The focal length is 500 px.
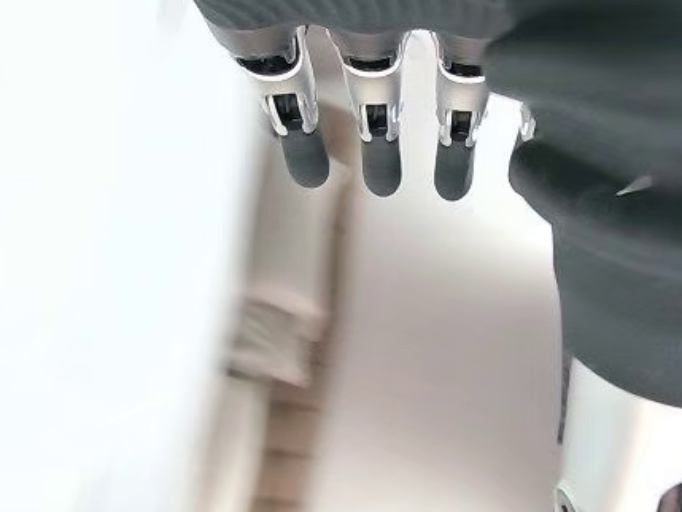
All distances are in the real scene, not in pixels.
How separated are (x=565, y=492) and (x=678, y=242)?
5.3 centimetres

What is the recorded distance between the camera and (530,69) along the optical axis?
5.4 cm

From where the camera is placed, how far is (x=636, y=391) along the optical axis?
58 millimetres

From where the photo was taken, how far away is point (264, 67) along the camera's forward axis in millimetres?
134

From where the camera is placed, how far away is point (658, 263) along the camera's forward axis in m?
0.049

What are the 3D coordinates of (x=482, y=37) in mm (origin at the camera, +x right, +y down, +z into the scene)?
(21, -32, 74)

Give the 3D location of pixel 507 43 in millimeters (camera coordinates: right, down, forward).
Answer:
(19, -24, 55)

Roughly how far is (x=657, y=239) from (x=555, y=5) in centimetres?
2.6

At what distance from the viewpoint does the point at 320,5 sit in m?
0.080

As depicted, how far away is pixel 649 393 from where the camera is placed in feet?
0.188

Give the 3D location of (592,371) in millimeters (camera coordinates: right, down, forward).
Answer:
(35, 16, 63)

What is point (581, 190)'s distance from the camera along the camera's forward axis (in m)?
0.055

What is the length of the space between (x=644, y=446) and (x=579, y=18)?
5.4cm

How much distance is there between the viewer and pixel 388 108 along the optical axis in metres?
0.175

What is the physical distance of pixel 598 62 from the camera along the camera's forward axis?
0.157ft
